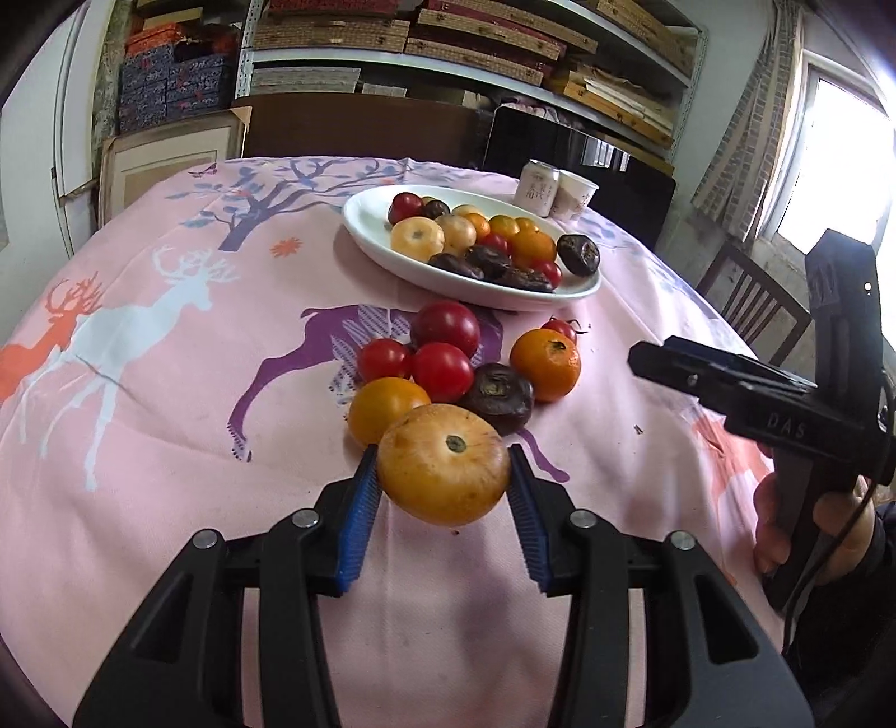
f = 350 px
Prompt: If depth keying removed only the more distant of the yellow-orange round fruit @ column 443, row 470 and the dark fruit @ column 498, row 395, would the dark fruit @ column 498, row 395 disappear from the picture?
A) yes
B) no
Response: A

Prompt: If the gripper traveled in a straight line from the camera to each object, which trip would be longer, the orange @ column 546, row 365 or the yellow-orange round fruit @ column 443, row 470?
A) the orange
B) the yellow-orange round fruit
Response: A

